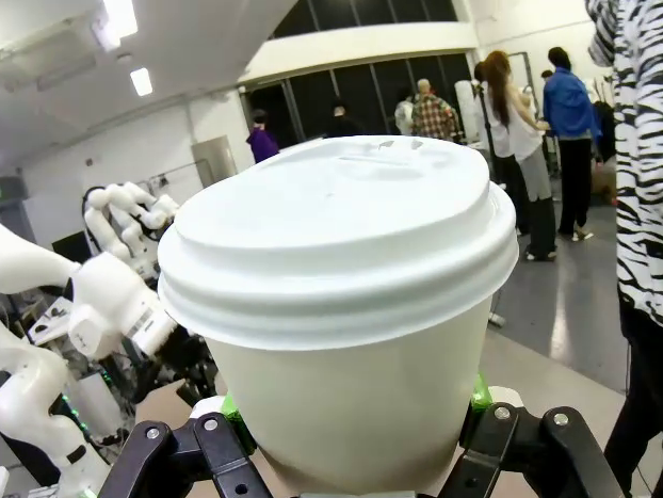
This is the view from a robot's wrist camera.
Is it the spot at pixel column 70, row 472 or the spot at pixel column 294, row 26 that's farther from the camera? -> the spot at pixel column 294, row 26
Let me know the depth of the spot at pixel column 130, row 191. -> 2.24 m
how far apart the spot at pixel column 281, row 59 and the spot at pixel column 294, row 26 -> 0.62 m
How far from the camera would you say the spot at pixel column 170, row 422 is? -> 0.77 m
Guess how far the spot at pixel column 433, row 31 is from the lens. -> 6.11 m
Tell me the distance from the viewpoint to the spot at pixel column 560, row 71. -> 2.49 m
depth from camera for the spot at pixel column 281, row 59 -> 5.57 m
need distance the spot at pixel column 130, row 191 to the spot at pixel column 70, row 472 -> 1.96 m
